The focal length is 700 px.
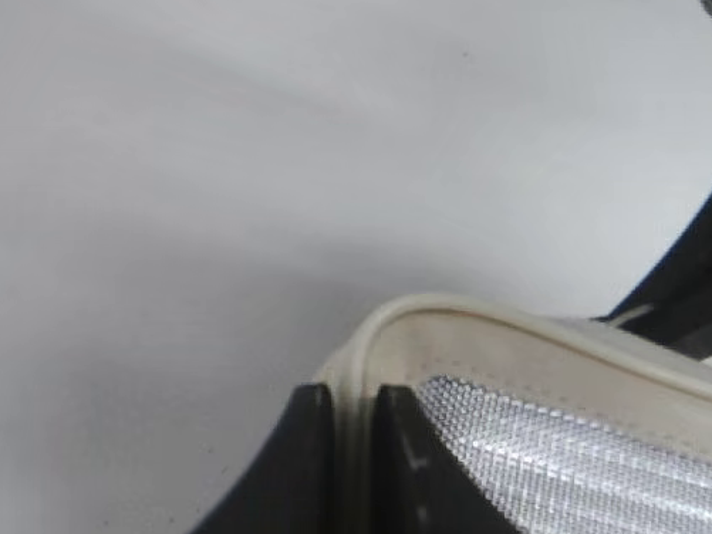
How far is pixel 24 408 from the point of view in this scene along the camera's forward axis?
24.3 cm

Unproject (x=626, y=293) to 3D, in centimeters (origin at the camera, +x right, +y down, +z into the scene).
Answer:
(11.2, 1.1, 29.6)

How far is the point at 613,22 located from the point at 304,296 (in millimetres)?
205

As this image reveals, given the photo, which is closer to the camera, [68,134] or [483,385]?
[483,385]

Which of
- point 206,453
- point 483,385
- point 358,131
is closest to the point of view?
point 483,385

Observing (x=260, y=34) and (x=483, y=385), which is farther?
(x=260, y=34)

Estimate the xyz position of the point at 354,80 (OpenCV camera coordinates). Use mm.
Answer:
(-1, -83, 307)

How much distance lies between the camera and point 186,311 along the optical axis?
0.263m

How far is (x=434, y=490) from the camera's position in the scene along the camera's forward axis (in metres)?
0.085

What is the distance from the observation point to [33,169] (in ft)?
0.885

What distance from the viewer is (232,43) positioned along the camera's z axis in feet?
0.992

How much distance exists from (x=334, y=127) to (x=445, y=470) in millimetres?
226

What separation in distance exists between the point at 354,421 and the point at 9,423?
18.0 cm

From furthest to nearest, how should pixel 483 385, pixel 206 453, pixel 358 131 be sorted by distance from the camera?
pixel 358 131 > pixel 206 453 > pixel 483 385

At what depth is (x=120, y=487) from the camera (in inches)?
9.45

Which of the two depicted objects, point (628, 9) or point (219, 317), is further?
point (628, 9)

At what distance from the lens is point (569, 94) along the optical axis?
0.323 metres

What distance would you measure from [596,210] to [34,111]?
238 mm

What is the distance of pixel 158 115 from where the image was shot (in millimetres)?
286

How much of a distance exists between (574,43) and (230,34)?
0.161 m

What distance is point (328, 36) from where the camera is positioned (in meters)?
0.311

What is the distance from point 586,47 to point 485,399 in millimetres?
250

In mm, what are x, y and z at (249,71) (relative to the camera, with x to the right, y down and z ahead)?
(-46, -85, 299)
